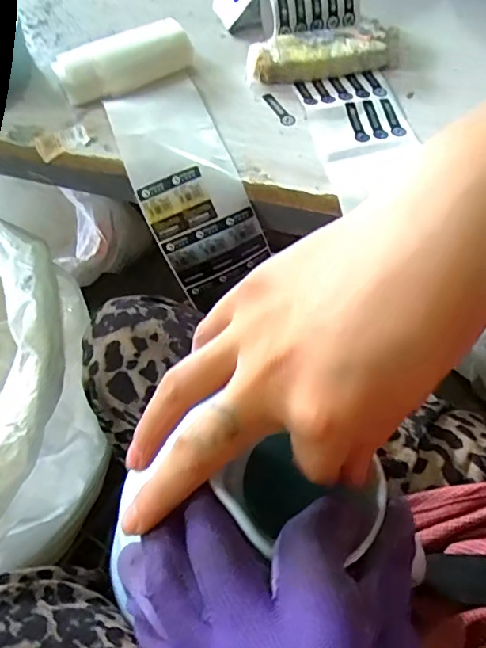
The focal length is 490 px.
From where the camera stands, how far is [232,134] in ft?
1.630

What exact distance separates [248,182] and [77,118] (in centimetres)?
20.6

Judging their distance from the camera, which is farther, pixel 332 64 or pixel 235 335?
pixel 332 64

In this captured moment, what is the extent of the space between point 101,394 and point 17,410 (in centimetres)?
7.9

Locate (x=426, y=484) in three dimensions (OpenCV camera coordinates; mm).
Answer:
(147, 128, 393)

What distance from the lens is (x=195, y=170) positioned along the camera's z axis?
1.549 feet

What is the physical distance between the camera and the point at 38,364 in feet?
1.507

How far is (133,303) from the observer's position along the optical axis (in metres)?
0.443

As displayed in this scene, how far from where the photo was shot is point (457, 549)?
348 mm

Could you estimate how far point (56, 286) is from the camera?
0.539 metres

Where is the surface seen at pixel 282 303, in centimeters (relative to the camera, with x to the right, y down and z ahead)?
(1.4, -0.8, 18.0)

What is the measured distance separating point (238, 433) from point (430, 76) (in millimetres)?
500

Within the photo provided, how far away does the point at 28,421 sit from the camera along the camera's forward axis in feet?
1.437

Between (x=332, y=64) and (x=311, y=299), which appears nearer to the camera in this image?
(x=311, y=299)

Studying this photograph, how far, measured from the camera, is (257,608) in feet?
0.578

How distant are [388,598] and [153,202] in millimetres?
391

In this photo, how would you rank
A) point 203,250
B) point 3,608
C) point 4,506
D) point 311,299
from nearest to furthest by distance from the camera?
point 311,299
point 3,608
point 4,506
point 203,250

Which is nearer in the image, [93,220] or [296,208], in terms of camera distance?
[296,208]

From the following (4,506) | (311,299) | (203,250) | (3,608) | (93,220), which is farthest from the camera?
(93,220)

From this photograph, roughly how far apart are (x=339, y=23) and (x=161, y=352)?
427 millimetres

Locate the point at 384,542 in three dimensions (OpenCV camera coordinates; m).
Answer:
(0.060, 0.093, 0.209)

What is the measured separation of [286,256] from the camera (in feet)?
0.651

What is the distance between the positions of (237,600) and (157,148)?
0.420 metres
